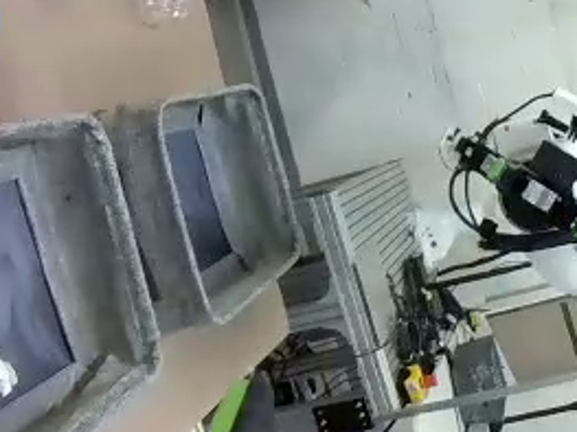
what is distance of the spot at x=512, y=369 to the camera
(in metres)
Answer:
2.80 meters.
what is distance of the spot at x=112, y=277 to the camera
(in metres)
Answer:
0.67 meters.
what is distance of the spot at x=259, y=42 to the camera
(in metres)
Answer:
3.51 meters.
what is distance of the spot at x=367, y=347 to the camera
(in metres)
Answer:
2.05 meters.
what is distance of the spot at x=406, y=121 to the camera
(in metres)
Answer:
3.40 meters.
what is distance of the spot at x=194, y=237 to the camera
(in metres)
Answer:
0.91 meters.
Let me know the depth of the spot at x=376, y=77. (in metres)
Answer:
3.40 meters.
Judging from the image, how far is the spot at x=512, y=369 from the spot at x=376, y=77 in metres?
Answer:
1.38 meters.
